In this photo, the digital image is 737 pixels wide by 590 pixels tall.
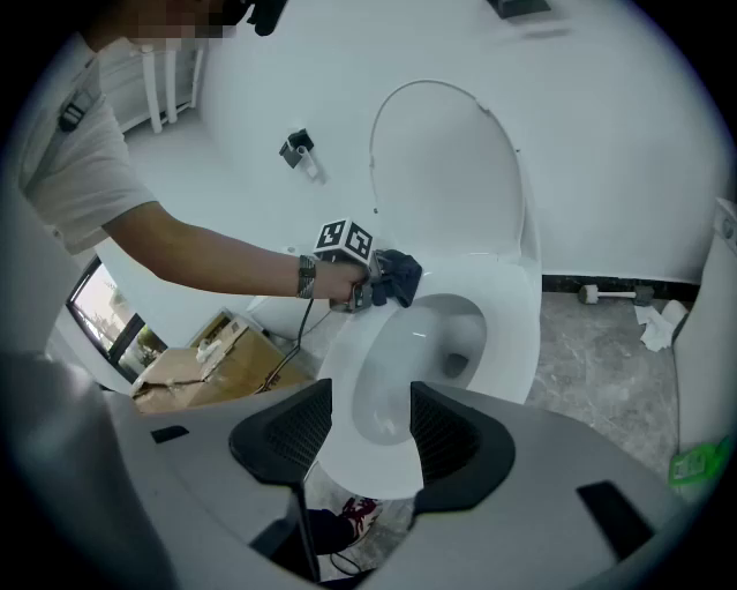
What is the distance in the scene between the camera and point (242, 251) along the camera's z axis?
222 mm

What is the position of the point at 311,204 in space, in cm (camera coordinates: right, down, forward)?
(-38.2, -60.7, 107.8)

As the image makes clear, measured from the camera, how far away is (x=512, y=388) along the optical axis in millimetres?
157

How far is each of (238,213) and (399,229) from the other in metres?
1.699

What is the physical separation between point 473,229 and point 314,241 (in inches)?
49.27

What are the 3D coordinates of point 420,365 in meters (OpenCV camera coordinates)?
(0.139, 0.189, 0.438)

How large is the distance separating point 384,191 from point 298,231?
3.898 feet

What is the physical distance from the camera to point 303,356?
3.624 feet

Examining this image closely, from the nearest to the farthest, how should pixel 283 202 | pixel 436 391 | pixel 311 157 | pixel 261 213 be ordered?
pixel 436 391 → pixel 311 157 → pixel 283 202 → pixel 261 213

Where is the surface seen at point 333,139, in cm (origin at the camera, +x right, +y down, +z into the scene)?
(-16.9, -74.6, 66.9)

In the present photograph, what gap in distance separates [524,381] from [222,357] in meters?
0.881

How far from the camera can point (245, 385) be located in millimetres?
597

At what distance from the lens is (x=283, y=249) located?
1.181 meters

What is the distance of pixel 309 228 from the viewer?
1.270 m

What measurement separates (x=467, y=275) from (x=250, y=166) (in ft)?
5.742

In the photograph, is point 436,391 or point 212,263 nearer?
point 436,391

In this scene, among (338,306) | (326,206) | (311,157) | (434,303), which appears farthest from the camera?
(326,206)

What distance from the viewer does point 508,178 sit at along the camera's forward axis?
24.0cm

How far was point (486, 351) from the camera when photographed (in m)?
0.218

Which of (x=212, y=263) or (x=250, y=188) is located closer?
(x=212, y=263)

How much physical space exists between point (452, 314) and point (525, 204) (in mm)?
294

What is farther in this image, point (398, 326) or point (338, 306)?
point (398, 326)

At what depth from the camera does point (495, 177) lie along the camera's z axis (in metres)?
0.255
